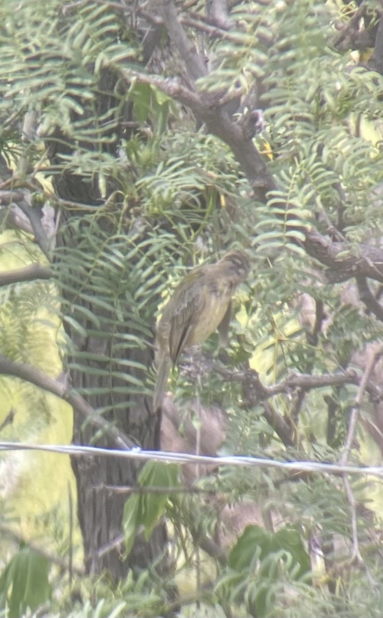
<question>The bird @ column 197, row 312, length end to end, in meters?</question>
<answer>0.160</answer>
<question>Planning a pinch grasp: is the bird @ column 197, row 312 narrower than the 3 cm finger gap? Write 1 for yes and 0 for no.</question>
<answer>0</answer>
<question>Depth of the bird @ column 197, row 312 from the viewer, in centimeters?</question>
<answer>105.0</answer>
